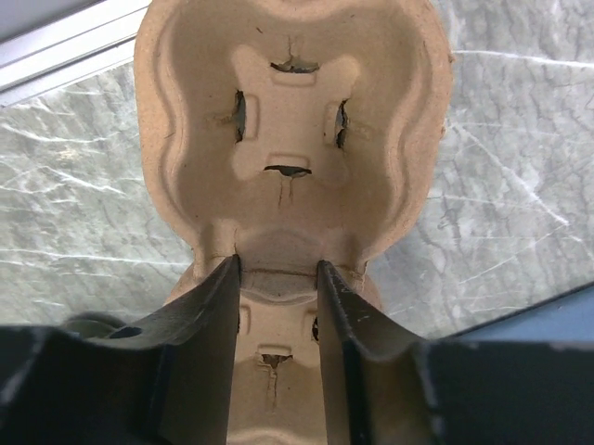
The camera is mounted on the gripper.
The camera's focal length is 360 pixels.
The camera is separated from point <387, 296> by 9 inches.
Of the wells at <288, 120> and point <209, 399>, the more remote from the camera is the wells at <288, 120>.
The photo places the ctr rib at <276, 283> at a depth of 6 inches.
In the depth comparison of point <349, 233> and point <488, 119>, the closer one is point <349, 233>.
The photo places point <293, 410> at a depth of 7 inches.
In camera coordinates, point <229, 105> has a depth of 6 inches.
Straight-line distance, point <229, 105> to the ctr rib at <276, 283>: 3 inches.
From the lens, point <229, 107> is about 6 inches away.
